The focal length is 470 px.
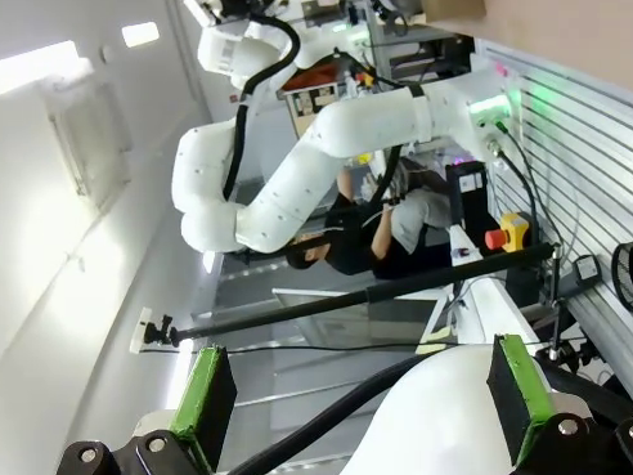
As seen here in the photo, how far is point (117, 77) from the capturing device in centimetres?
336.5

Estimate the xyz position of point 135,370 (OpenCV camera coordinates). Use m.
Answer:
(-1.140, 0.832, 2.728)

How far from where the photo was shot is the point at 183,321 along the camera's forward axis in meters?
3.671

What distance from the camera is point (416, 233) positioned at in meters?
2.918

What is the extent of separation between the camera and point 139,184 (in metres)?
3.431

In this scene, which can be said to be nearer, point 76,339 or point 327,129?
point 327,129

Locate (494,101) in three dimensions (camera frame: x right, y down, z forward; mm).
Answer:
(345, -265, 840)

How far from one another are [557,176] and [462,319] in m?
0.558

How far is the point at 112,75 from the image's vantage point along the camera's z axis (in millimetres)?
3296

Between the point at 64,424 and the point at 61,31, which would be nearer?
the point at 64,424

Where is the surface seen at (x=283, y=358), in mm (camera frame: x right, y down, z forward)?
(-297, 1080, 4098)

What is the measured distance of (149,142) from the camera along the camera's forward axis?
378.4cm

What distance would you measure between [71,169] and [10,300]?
0.995 meters

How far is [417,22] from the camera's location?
599 millimetres

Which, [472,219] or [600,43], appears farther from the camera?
[472,219]

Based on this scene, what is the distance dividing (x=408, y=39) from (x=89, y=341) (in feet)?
7.712

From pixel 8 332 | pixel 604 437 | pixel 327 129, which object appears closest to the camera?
pixel 604 437

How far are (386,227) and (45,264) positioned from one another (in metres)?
1.967

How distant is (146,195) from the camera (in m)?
3.506

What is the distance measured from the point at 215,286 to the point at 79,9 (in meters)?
2.920

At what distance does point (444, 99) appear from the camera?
86.1cm

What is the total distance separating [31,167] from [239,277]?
2848 mm

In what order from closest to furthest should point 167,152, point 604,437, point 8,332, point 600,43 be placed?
point 604,437 → point 600,43 → point 8,332 → point 167,152
